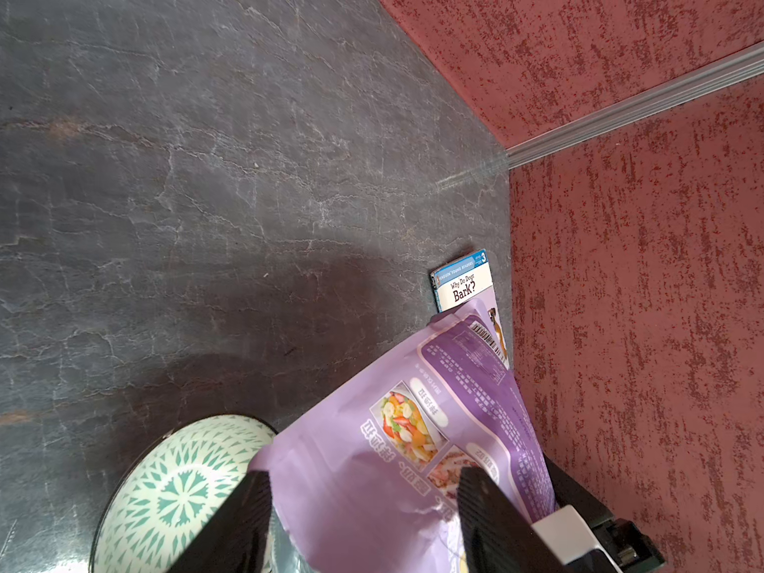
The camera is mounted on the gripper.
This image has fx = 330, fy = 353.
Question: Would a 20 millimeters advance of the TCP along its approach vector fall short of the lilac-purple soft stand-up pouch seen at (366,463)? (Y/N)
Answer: Y

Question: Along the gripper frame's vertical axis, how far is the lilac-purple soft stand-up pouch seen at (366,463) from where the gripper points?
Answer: 57 millimeters down

